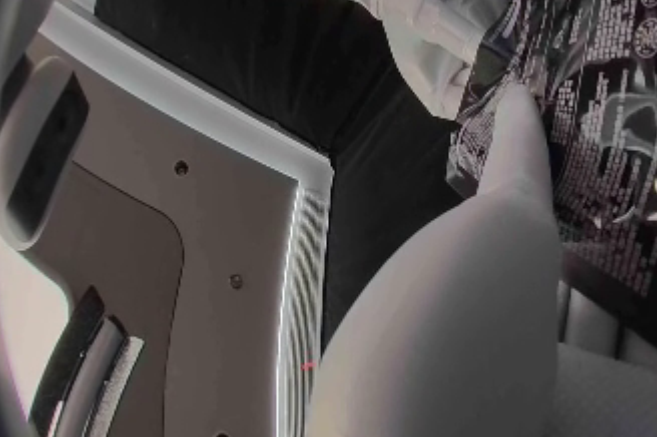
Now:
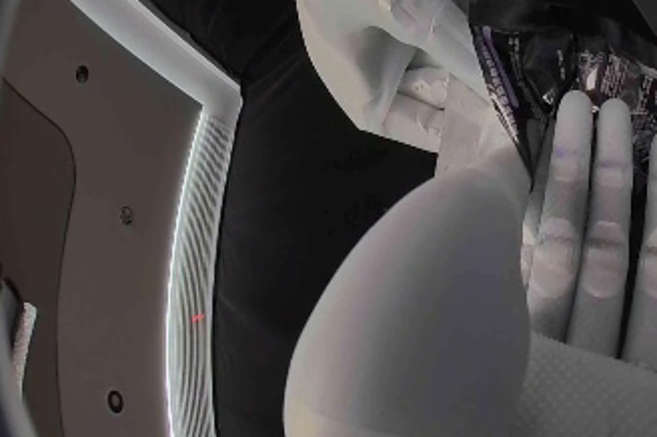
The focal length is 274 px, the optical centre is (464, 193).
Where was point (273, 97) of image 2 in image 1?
[361, 160]
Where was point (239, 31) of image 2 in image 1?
[321, 109]
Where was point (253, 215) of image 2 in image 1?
[354, 268]
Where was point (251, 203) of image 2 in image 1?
[351, 258]
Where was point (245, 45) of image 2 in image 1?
[328, 121]
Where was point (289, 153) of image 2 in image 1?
[382, 205]
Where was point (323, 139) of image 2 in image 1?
[412, 184]
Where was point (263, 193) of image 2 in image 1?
[361, 246]
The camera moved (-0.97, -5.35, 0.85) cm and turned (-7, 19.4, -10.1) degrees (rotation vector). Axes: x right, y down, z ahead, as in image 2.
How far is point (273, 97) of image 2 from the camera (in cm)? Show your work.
In image 1: (361, 160)
Lens distortion: too large to triangulate
Depth ≈ 103.3 cm
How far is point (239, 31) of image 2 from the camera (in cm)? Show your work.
In image 1: (321, 109)
Lens distortion: too large to triangulate
Depth ≈ 94.8 cm
